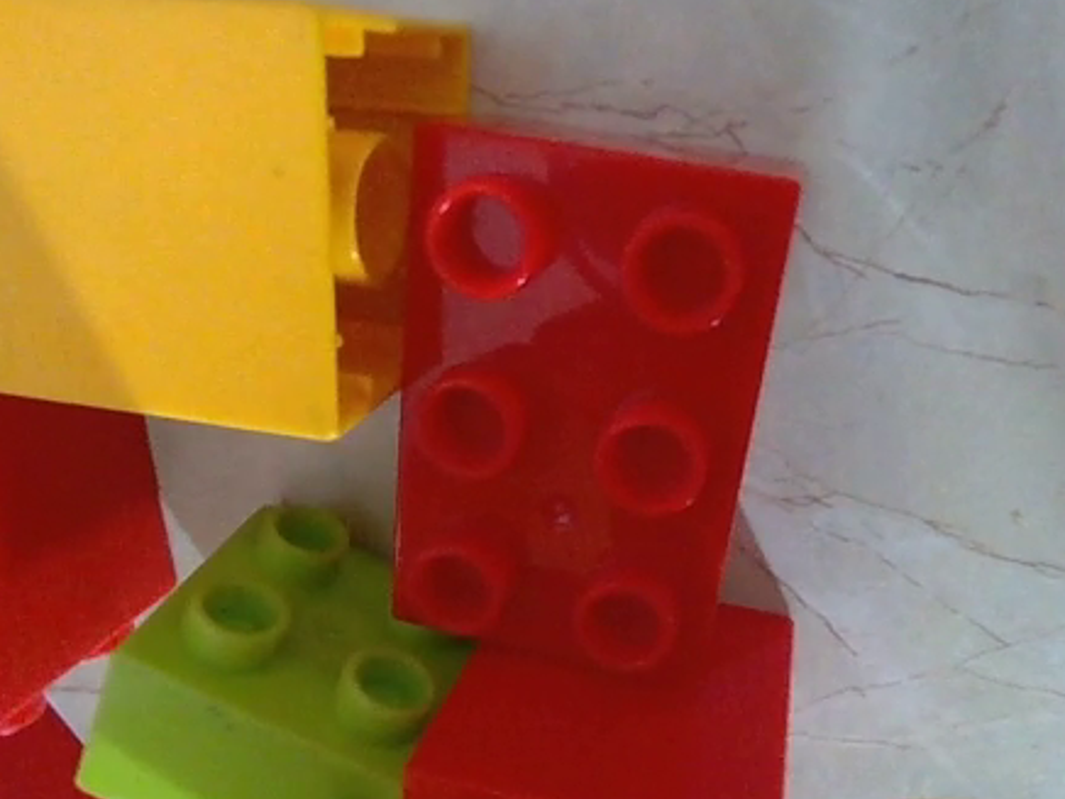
Which way, left or right, should the small red studded plastic brick at (594, 294) be dragged across the image to reach the lime green brick at (267, 697)? Answer in JSON. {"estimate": "left"}
Does the small red studded plastic brick at (594, 294) measure more than 6 centimeters in width? Answer in JSON. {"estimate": false}
vertically in the picture, does the lime green brick at (267, 697) go down or up to reach the small red studded plastic brick at (594, 294)? Answer in JSON. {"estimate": "up"}
